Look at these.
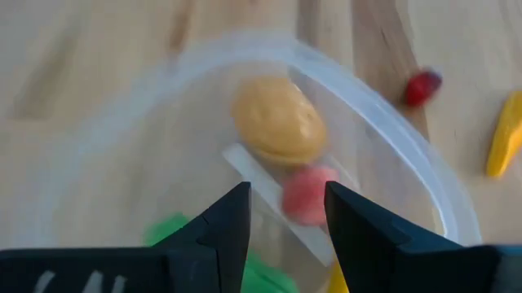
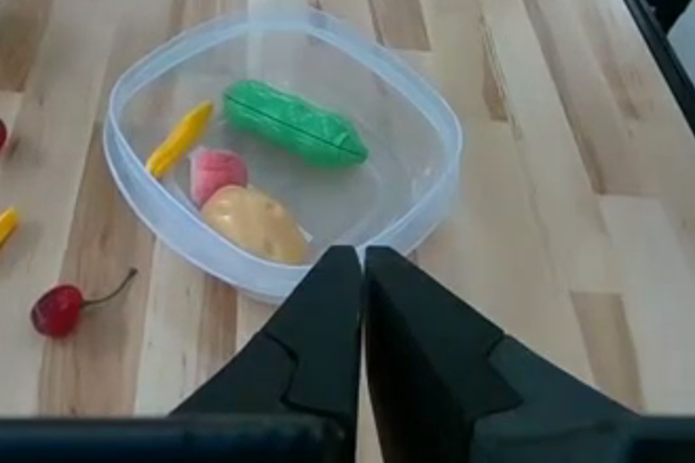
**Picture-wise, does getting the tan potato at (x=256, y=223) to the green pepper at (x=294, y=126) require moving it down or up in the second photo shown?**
Up.

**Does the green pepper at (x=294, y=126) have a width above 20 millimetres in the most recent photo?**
Yes.

